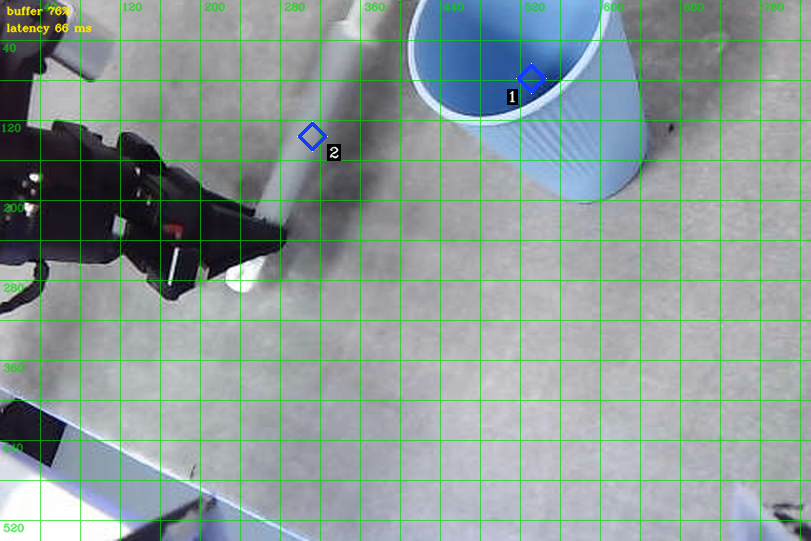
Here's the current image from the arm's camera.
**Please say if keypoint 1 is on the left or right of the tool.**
Right.

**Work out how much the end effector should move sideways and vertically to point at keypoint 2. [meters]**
0.104 meters left / 0.043 meters up.

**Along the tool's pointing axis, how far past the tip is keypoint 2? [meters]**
0.354 meters.

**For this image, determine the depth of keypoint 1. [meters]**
0.358 meters.

